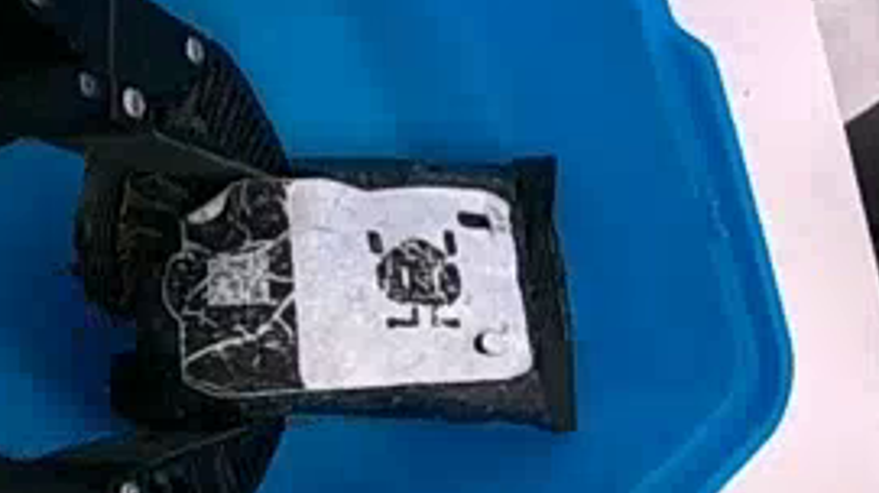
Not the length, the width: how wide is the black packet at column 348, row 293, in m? 0.066 m.
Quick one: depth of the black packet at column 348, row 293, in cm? 17.7 cm.
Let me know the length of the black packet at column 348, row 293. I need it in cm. 12.6 cm.
